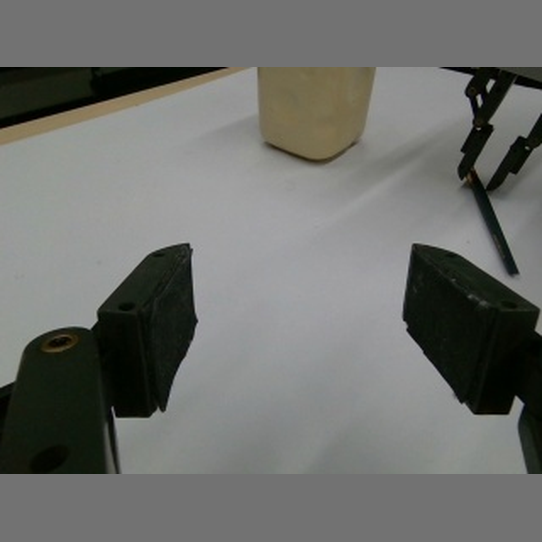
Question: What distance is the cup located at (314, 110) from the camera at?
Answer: around 0.292 m

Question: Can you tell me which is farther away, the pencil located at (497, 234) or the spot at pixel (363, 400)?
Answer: the pencil located at (497, 234)

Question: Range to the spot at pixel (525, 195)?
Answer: around 0.295 m

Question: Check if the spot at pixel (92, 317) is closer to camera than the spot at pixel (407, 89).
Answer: yes

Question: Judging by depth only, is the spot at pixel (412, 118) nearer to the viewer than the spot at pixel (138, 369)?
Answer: no

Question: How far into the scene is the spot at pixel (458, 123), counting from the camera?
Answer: around 0.396 m

